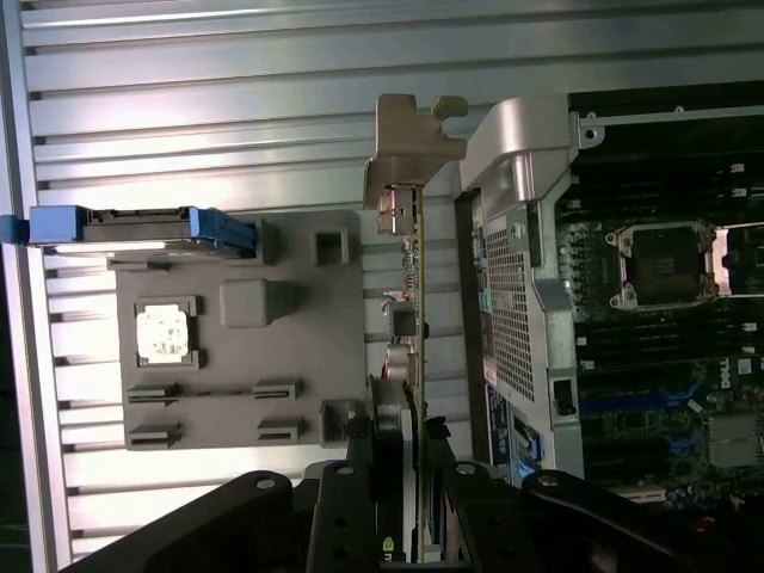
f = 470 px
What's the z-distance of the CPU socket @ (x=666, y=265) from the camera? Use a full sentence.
In camera coordinates, the CPU socket @ (x=666, y=265) has a depth of 40.9 cm.
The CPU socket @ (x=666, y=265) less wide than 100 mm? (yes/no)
Yes.
